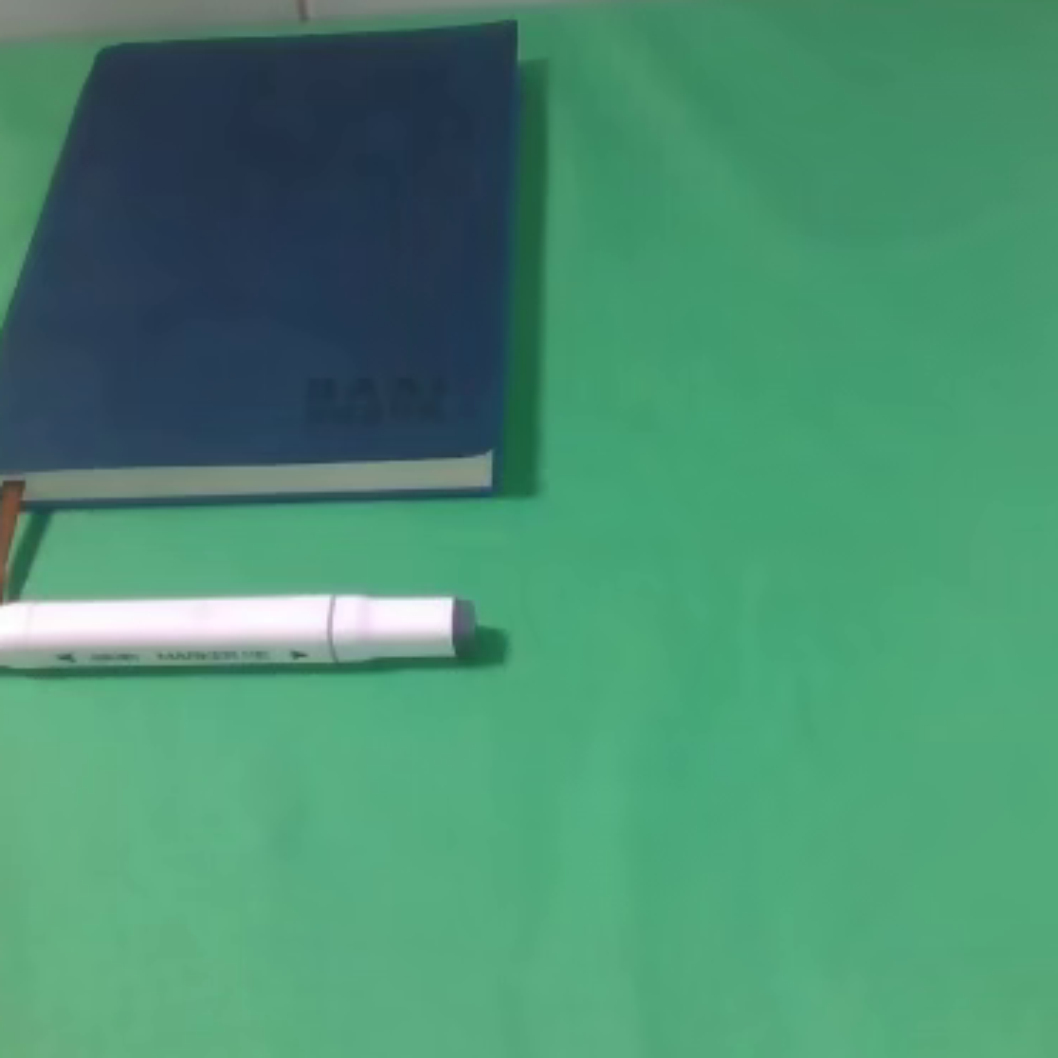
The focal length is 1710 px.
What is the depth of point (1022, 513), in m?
0.474
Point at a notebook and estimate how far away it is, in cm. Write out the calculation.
Position in the image: (254, 314)
Endpoints: (20, 272), (509, 257)
Apparent size = sqrt((509 - 20)^2 + (272 - 257)^2) = 489 px
True size ≈ 15.8 cm
Depth = focal length * true size / apparent size = 1710 * 15.8 / 489 = 55.3 cm
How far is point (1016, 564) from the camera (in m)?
0.462
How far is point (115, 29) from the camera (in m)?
0.679
